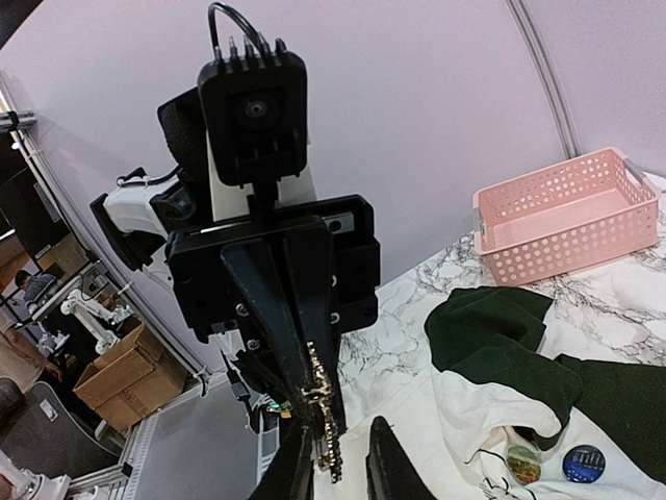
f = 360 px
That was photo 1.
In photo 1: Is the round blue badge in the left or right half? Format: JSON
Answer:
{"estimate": "right"}
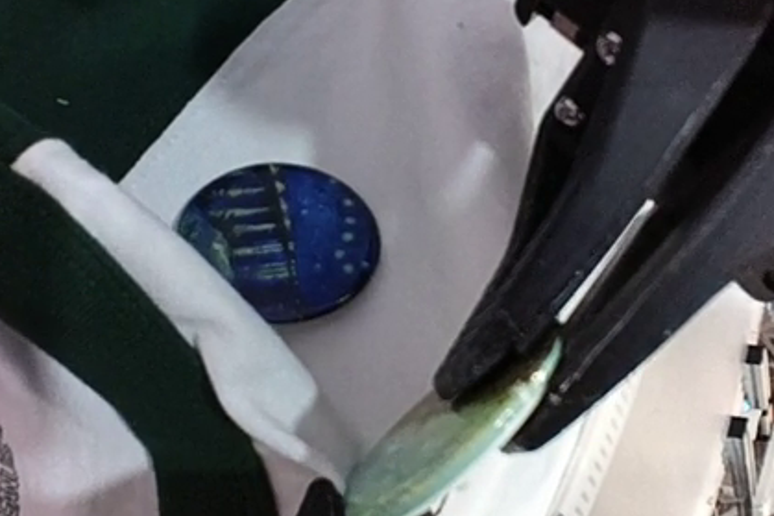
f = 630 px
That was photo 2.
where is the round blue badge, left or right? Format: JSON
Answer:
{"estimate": "left"}
